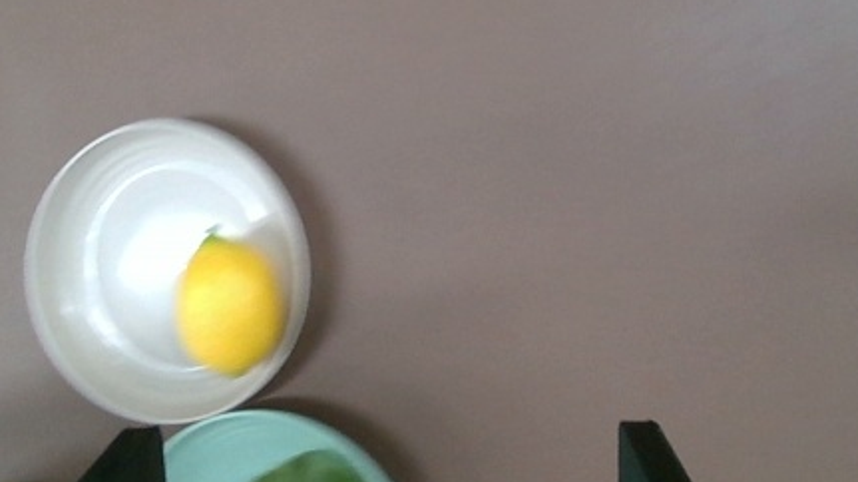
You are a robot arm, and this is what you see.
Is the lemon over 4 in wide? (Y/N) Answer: N
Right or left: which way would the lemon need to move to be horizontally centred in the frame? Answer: right
